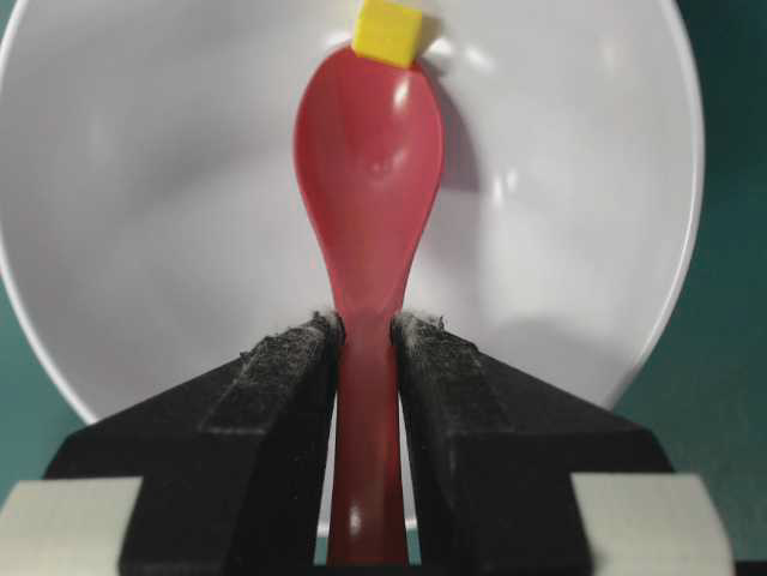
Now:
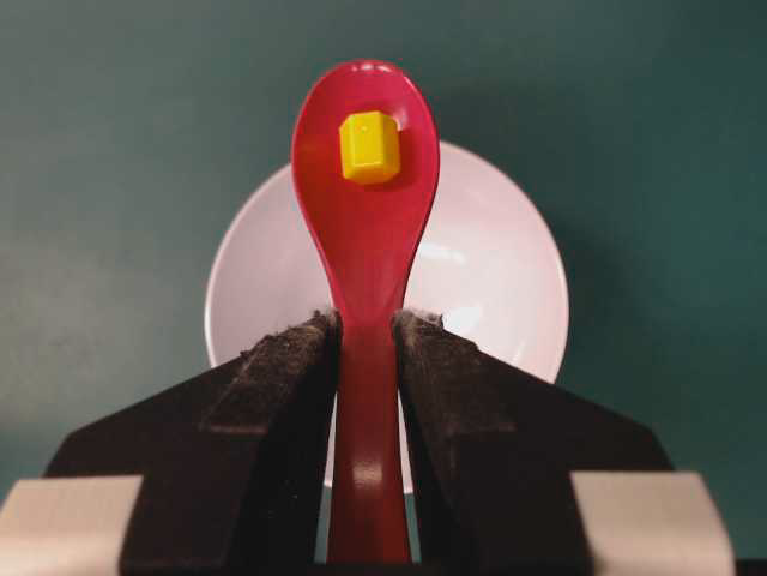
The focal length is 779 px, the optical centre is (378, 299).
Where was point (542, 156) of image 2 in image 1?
out of view
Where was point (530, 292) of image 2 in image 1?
[620, 119]
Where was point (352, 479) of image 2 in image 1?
moved
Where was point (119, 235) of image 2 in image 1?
out of view
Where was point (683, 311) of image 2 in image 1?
out of view
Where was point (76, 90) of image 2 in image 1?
out of view
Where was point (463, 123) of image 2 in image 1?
out of view
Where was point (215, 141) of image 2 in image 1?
out of view
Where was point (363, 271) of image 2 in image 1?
moved
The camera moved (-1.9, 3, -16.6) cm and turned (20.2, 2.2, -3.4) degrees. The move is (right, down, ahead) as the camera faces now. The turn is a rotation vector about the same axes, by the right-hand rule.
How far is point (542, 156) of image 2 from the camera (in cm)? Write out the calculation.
In image 1: out of view, so can't triangulate
Depth by eye: about 40.9 cm
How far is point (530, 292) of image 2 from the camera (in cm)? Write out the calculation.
In image 1: (620, 119)
Lens distortion: small
With the camera's turn undone = (620, 119) rotated by (-20.2, -2.2, 3.4) degrees = (586, 411)
Parallax in y = 411 - 292 = 119 px
Pixels from centre = 411 - 299 = 112 px
Depth = (focal length * move down - pixels from centre * move ahead) / parallax = (779 * 3 - 112 * (-16.6)) / 119 = (2337 - (-1859.2)) / 119 = 4196.2 / 119 = 35.3 cm
